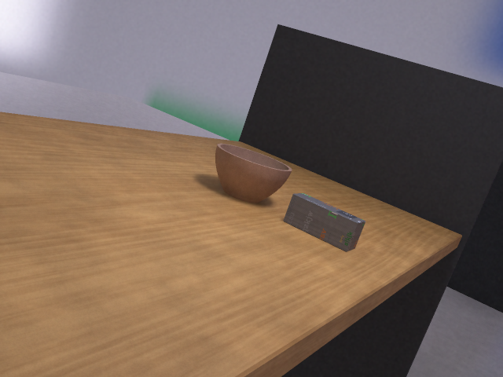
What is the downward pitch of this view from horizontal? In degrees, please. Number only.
11
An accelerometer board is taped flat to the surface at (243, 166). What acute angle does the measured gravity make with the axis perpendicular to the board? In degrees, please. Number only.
80
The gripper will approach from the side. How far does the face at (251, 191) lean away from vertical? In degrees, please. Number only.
34
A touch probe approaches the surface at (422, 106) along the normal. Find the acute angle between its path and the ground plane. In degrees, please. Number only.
0
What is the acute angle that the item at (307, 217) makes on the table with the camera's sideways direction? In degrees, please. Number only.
31
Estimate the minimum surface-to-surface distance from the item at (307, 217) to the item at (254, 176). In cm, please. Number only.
3.2
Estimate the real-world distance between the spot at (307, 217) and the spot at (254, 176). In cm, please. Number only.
8.8
